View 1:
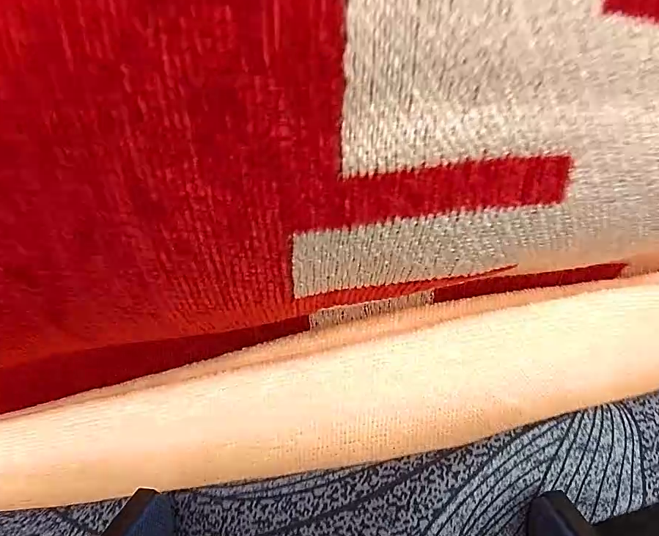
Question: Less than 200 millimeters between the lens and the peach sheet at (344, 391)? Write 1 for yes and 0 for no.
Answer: 1

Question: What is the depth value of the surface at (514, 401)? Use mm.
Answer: 109 millimeters

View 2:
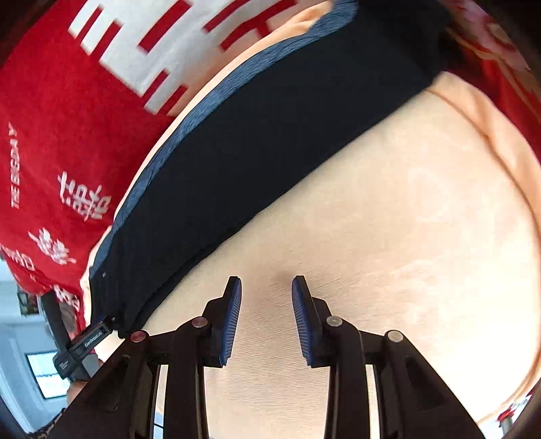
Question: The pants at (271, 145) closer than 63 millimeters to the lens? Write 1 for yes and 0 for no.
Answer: 0

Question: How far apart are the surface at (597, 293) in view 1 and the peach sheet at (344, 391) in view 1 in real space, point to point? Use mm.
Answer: 80 millimeters

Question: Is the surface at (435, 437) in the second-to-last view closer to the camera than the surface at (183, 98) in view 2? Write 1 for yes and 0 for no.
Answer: 1

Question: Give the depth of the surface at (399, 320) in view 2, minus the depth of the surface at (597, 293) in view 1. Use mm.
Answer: -31 millimeters

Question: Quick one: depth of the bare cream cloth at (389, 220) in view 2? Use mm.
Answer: 96 millimeters

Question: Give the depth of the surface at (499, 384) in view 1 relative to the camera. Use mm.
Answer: 110 millimeters

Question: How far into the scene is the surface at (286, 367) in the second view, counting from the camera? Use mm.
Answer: 116 millimeters

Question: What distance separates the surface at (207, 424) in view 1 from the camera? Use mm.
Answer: 112 millimeters

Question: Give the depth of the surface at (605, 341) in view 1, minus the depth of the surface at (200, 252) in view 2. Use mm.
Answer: -56 millimeters

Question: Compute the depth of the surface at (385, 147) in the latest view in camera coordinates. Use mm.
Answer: 98 millimeters

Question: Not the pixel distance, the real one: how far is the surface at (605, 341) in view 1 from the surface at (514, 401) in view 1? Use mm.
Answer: 35 millimeters

